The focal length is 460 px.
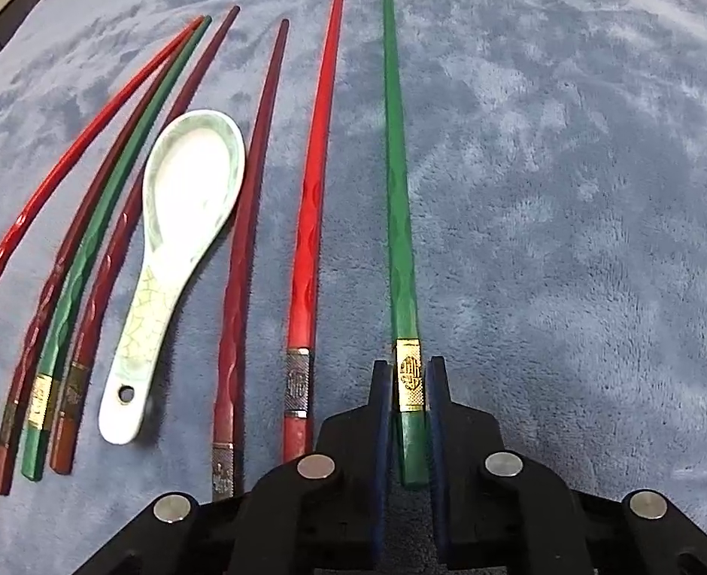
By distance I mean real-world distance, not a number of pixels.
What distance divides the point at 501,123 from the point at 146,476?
17.4 cm

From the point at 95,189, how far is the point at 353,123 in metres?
0.116

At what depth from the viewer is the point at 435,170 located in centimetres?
15.8

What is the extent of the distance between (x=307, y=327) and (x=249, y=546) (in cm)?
8.4

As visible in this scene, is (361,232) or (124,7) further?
(124,7)

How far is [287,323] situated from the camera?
0.142m

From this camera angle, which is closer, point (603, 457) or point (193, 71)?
point (603, 457)

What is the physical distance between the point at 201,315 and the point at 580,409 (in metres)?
0.119

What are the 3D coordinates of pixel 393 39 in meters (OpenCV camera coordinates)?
(0.016, -0.113, 0.192)

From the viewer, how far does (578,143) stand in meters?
0.154

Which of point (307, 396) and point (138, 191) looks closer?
point (307, 396)

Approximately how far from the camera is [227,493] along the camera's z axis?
0.120m

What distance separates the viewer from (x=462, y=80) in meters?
0.175

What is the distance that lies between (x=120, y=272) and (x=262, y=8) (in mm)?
164

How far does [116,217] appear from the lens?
0.568ft

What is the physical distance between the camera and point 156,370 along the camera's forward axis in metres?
0.141

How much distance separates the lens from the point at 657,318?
123 mm

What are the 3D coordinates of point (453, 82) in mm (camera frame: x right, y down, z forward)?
(40, -84, 175)

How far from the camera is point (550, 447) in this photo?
114 mm

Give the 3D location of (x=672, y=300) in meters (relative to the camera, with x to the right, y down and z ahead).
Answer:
(0.101, 0.006, 0.124)

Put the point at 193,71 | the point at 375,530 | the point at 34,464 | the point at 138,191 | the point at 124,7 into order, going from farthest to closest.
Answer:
the point at 124,7, the point at 193,71, the point at 138,191, the point at 34,464, the point at 375,530

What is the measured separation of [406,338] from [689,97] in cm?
17.0

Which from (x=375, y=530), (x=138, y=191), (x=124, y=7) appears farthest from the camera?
(x=124, y=7)
